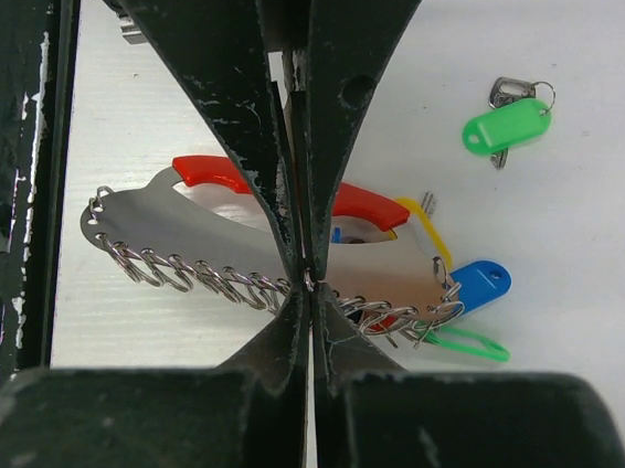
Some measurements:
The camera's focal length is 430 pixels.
**How much distance lies between the blue tag near (486, 282) and the green-tagged key near (520, 121), point to point? (Unit: m) Roughly is fine.**
0.09m

**how wide the green-tagged key near (520, 121) is? (Unit: m) Roughly is fine.**
0.02m

**Give me the range from the camera to the green-tagged key near (520, 121). (Unit: m) Roughly is fine.**
0.23m

**How far away does the blue tag near (486, 282) sit from the point where this was shot? (Unit: m) Roughly is fine.**
0.21m

**Guess the length of the green-tagged key near (520, 121). (Unit: m) Roughly is fine.**
0.05m

